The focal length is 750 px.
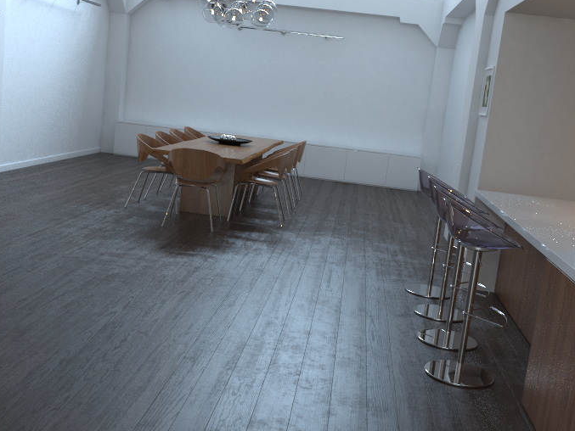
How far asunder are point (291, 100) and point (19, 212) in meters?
7.16

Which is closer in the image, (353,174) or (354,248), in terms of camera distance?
(354,248)

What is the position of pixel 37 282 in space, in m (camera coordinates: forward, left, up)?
(5.26, 1.74, -0.47)

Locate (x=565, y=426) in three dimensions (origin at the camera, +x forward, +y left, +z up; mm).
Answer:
(3246, -1202, -913)

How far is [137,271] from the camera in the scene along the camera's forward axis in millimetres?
5846

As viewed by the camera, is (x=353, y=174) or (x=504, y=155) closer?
(x=504, y=155)

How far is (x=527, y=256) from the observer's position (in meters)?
5.47

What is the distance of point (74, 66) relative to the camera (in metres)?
12.3

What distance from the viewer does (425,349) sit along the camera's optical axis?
4.74 meters

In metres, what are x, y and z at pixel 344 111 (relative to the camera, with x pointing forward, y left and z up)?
(13.81, -1.04, 1.90)

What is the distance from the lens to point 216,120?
46.2 feet

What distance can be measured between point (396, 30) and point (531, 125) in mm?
6460

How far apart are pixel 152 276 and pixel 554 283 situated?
313 centimetres

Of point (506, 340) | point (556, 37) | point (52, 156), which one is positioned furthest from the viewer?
point (52, 156)

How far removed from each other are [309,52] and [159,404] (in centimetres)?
1093

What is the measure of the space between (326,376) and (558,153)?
450 centimetres

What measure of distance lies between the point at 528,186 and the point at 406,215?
116 inches

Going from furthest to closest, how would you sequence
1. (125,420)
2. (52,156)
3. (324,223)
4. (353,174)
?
1. (353,174)
2. (52,156)
3. (324,223)
4. (125,420)

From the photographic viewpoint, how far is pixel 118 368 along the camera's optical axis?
3895 millimetres

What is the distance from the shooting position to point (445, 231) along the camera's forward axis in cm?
897

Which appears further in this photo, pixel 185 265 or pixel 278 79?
pixel 278 79

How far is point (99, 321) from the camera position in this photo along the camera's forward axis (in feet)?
15.0

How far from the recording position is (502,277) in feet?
20.4
